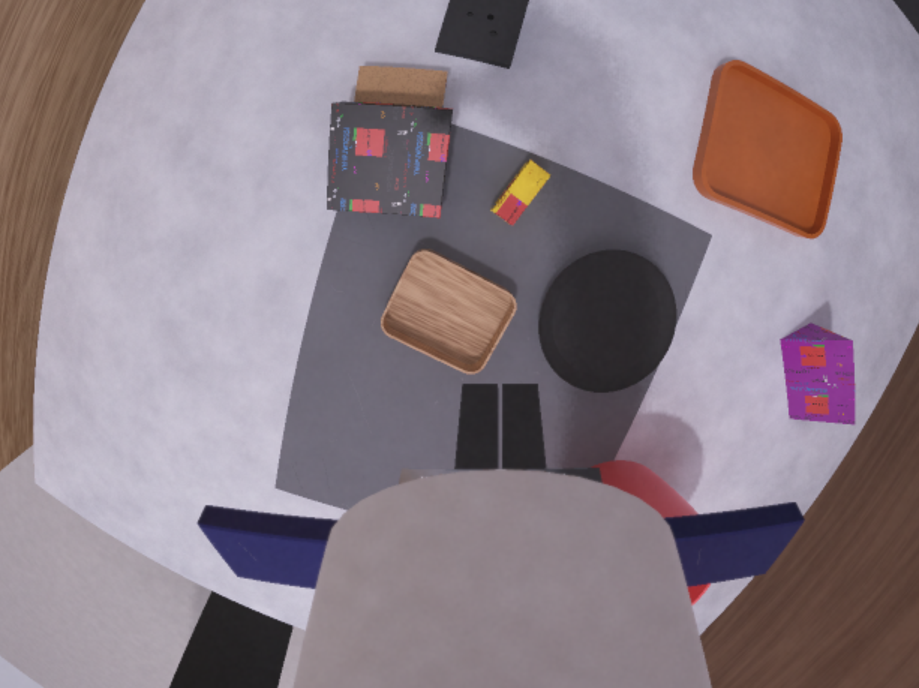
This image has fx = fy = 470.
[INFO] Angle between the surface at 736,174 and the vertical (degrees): 90
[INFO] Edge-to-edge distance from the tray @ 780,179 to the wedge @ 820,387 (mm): 105
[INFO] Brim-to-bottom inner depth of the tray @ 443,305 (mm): 21
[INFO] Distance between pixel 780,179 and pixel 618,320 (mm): 241
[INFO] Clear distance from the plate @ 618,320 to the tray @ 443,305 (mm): 24
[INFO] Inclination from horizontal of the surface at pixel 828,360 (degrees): 55
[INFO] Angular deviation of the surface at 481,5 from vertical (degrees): 90
